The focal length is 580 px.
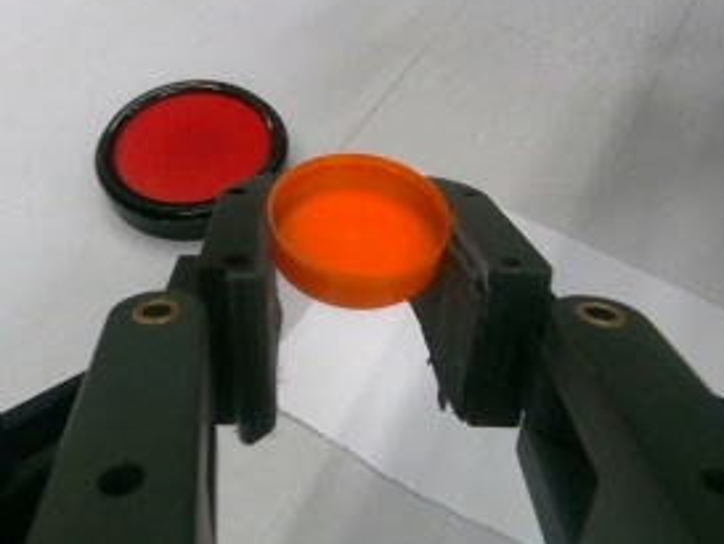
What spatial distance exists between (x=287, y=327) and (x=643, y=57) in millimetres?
207

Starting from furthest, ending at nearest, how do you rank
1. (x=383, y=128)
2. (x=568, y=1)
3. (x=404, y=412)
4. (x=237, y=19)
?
1. (x=568, y=1)
2. (x=237, y=19)
3. (x=383, y=128)
4. (x=404, y=412)

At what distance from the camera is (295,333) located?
17.9 centimetres

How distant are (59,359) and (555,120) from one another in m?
0.21

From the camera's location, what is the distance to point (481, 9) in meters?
0.28

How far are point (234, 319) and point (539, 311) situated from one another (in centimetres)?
3.7

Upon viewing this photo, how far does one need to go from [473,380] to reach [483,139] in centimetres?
17.4

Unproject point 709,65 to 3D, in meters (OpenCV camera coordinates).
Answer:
(0.152, -0.091, 0.269)

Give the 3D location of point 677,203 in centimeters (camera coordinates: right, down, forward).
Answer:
(11.5, -2.5, 22.2)

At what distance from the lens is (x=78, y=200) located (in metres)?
0.20

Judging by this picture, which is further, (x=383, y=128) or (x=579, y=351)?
(x=383, y=128)

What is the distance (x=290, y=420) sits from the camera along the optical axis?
0.540 feet

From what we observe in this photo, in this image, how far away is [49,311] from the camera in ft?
0.58

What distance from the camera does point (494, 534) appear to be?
0.15 meters

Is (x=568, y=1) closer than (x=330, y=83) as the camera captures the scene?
No

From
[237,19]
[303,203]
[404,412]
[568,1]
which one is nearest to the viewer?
[303,203]

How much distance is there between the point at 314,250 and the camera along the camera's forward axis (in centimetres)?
7.4

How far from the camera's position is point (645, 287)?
199mm

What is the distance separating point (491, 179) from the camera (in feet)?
0.73

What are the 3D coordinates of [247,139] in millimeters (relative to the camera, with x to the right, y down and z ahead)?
(-42, -48, 207)

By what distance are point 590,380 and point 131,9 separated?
0.915 feet

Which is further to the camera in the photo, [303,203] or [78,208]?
[78,208]

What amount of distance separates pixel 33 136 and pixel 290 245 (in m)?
0.20
